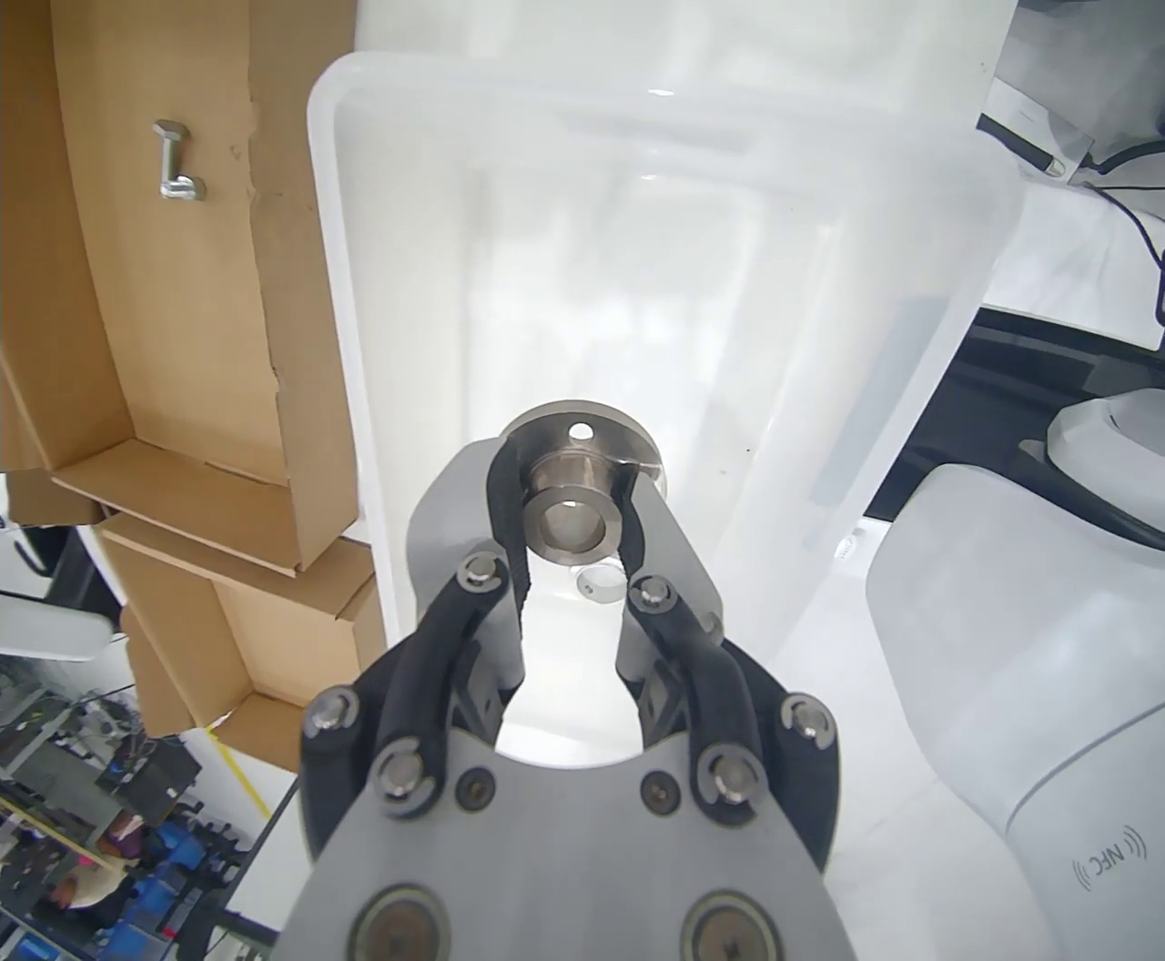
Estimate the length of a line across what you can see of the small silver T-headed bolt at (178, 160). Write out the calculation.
Actual span ≈ 3.8 cm
Edge pixels: (175, 122), (183, 200)
Span in the image = √((183 - 175)² + (200 - 122)²) = 78 px
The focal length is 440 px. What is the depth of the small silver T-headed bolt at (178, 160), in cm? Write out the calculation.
Distance = focal length · actual span / span in the image = 440 · 3.8 / 78 = 21.4 cm
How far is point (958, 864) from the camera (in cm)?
168.6
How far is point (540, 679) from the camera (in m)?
0.39
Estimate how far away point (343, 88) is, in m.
0.12
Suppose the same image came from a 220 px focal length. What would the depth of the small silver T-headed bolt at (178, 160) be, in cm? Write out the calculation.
Distance = focal length · actual span / span in the image = 220 · 3.8 / 78 = 10.7 cm
